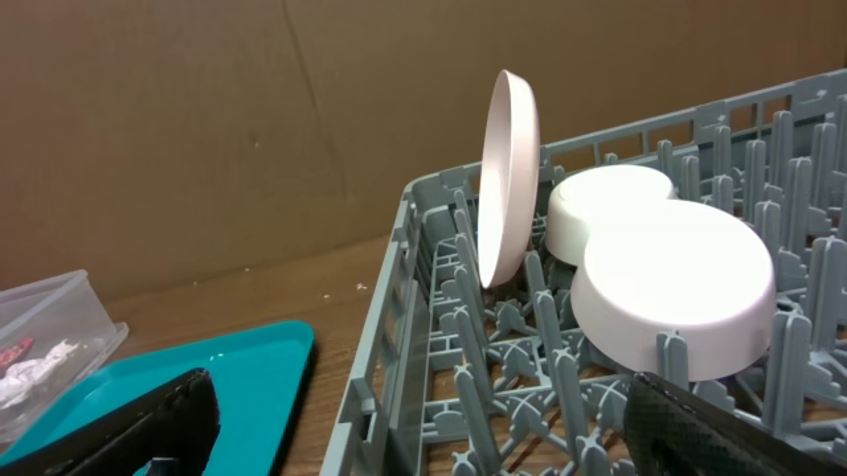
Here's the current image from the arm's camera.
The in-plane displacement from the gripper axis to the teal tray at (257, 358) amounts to 6.9 inches to the left and 9.3 inches down.
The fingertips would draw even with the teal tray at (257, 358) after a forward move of 11.2 inches.
